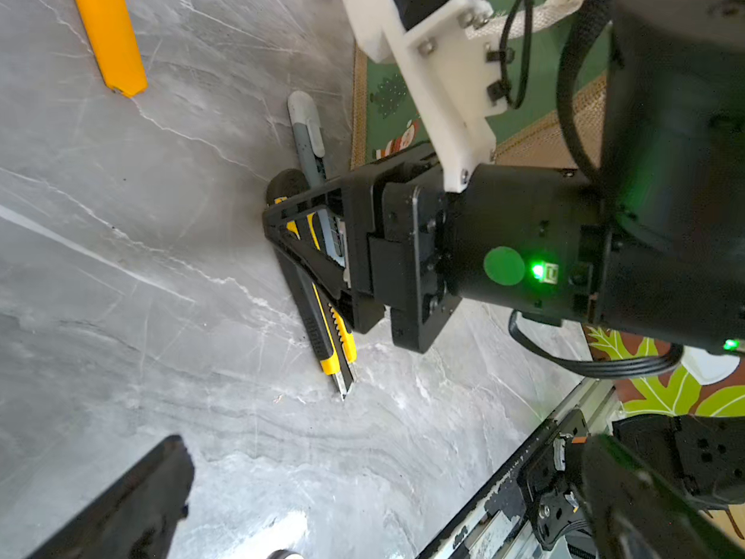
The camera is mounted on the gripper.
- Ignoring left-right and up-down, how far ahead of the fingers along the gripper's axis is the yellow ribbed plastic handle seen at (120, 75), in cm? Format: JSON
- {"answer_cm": 19.1}
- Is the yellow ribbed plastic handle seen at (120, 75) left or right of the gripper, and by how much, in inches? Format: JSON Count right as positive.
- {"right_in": -6.2}
